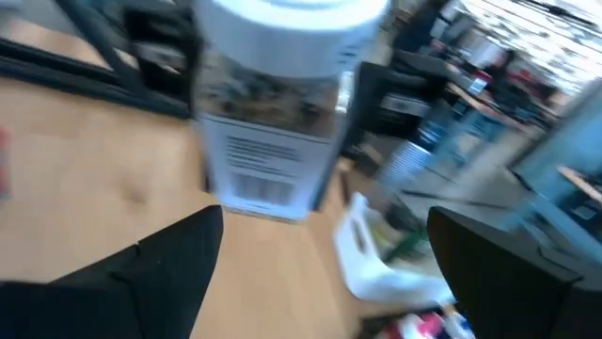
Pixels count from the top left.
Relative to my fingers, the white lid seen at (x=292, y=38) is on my left.
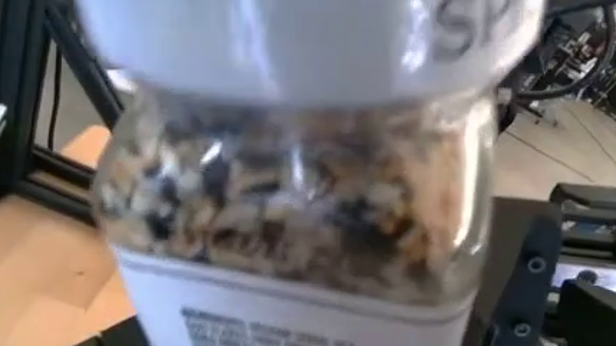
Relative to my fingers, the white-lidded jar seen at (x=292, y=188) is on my left.
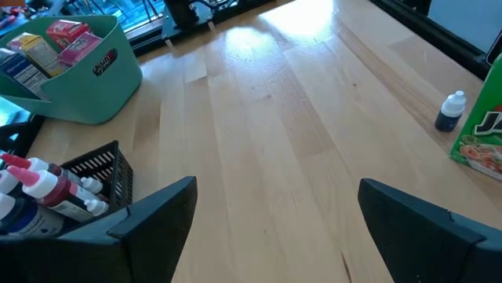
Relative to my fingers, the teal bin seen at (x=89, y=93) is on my left.
